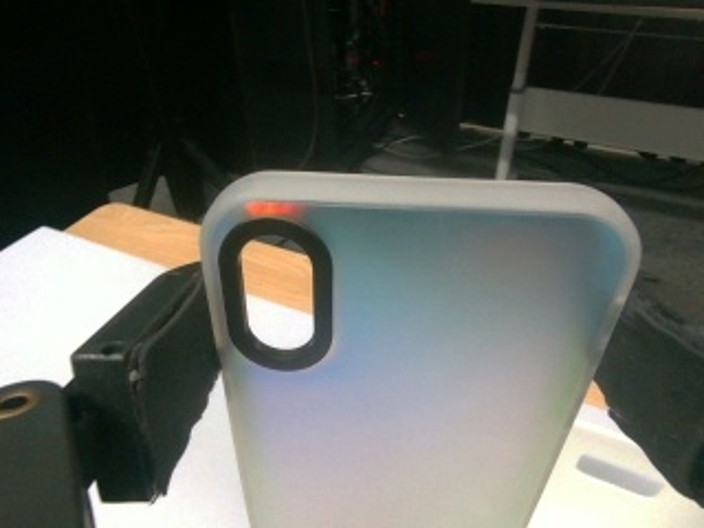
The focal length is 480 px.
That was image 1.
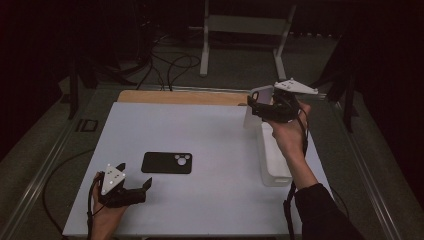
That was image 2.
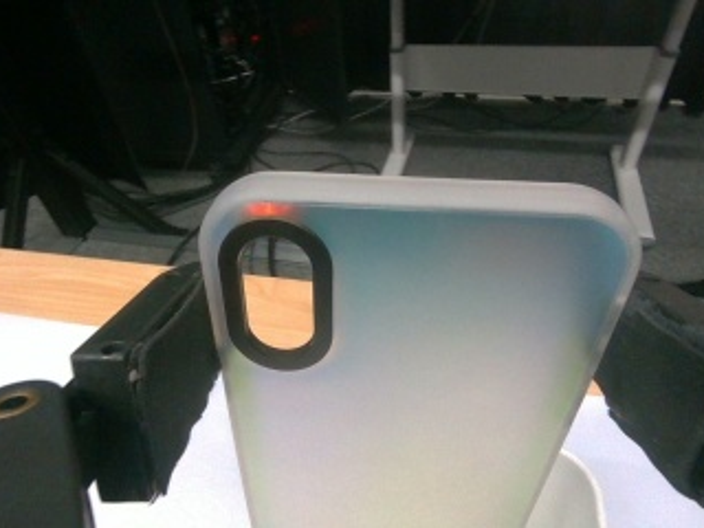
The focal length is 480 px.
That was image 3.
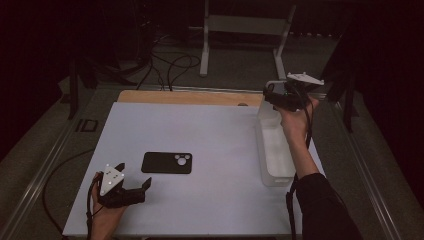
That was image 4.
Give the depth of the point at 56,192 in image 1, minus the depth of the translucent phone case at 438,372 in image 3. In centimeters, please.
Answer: 120.3 centimetres
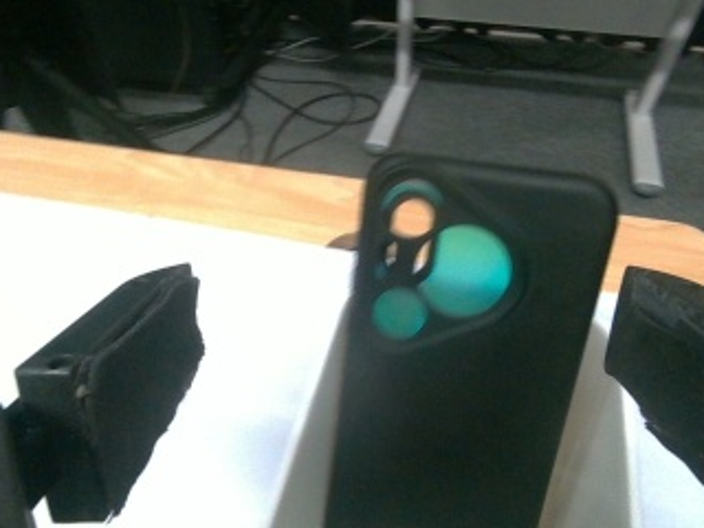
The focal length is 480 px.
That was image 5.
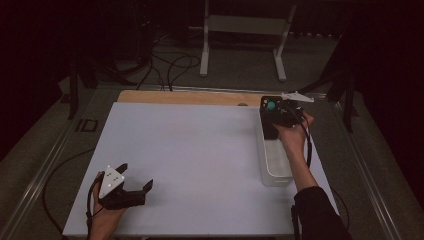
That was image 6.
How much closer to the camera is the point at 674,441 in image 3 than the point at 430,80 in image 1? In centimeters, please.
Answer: 160.3 centimetres
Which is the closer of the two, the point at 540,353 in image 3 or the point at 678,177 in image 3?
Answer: the point at 540,353 in image 3
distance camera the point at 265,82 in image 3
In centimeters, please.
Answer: about 188.3 centimetres
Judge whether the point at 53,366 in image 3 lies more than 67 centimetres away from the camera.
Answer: no
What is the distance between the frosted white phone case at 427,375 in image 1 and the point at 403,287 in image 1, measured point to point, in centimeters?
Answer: about 1.9 centimetres
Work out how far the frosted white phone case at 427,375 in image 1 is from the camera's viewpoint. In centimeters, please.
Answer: about 8.7 centimetres
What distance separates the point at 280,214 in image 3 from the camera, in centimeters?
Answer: about 7.2 centimetres
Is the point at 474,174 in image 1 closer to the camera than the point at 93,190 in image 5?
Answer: no
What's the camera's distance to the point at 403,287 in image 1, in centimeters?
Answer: about 7.8 centimetres
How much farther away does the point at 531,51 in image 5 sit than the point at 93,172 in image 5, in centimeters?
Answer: about 139.2 centimetres
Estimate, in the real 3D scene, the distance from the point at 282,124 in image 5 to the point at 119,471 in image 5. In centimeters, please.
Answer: about 156.4 centimetres
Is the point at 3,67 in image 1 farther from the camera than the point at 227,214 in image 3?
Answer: yes
